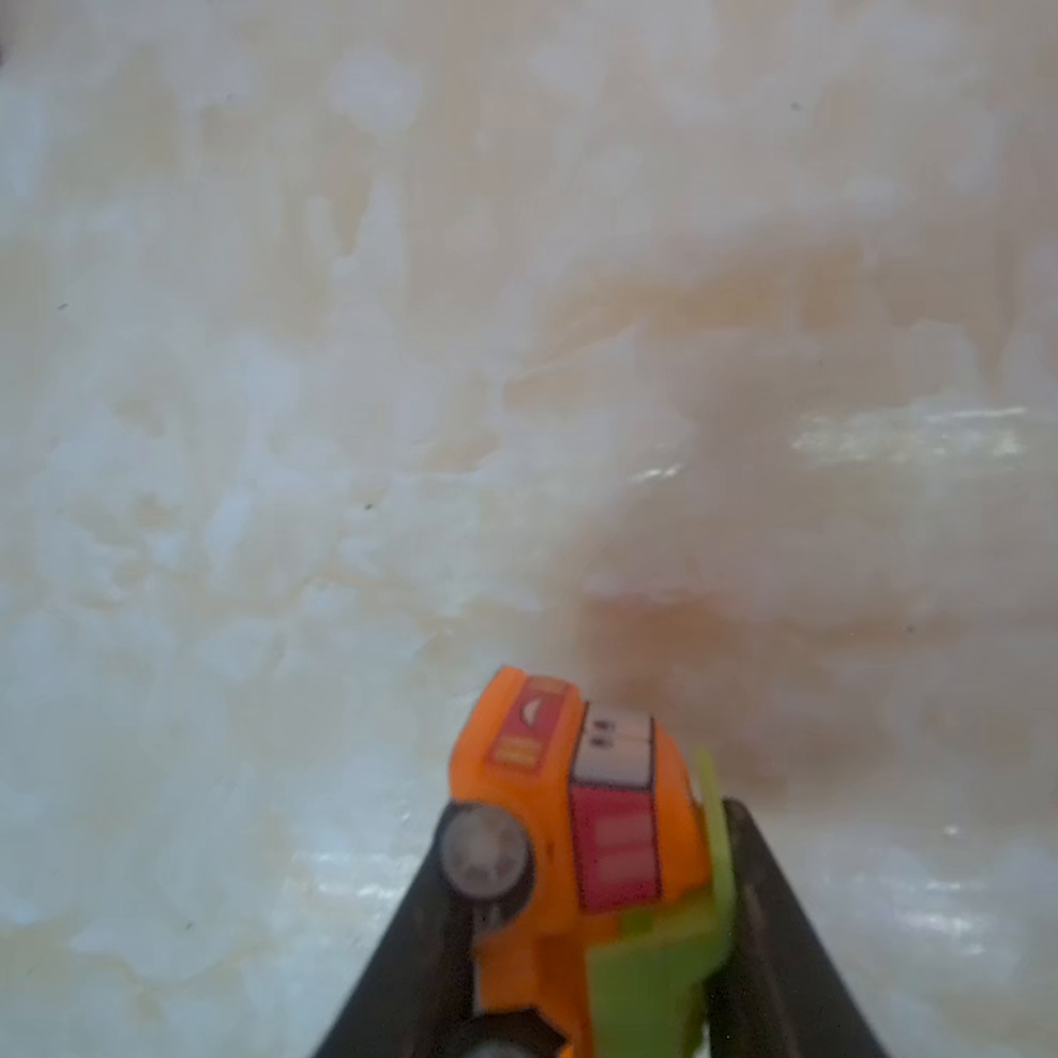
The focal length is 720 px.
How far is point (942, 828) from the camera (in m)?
0.115
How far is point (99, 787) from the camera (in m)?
0.147
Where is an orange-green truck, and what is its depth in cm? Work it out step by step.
Pixel: (579, 855)
Opposite edges: (450, 885), (731, 885)
Apparent span = 731 − 450 = 281 px
Actual span ≈ 2.9 cm
Distance = focal length × actual span / apparent span = 720 × 2.9 / 281 = 7.4 cm
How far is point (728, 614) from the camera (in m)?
0.121
